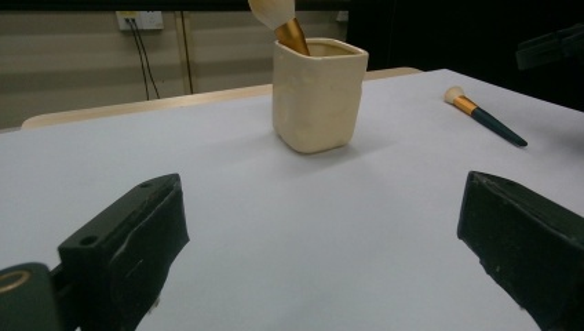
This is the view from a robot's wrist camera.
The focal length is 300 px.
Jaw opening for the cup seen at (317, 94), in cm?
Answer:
9.5 cm
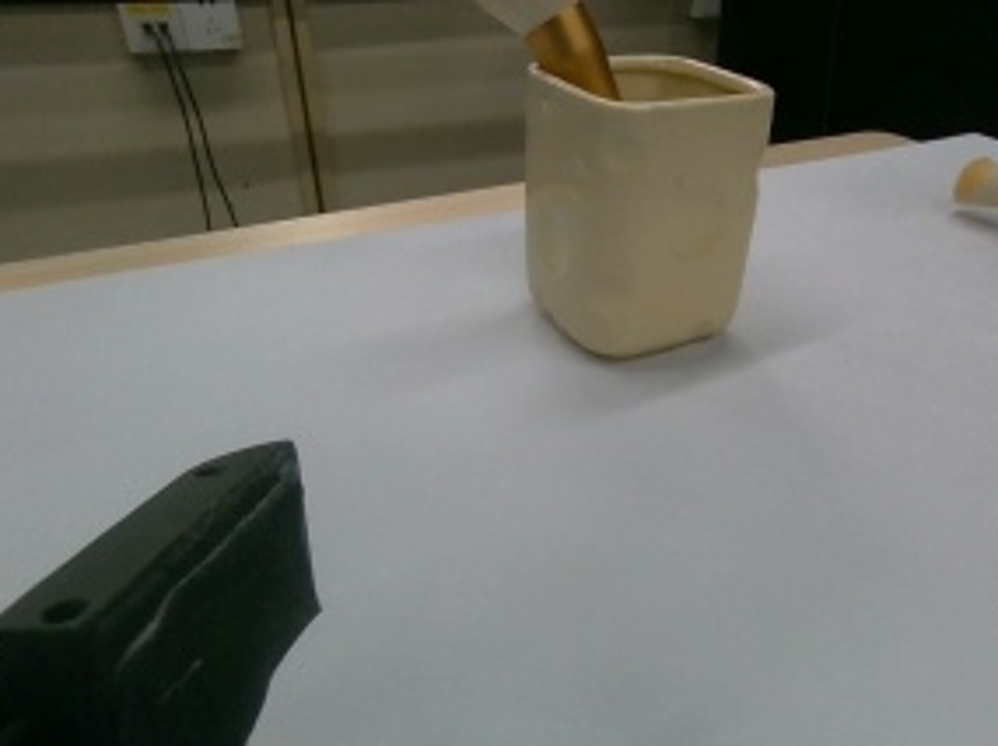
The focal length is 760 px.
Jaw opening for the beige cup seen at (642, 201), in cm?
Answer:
9.6 cm
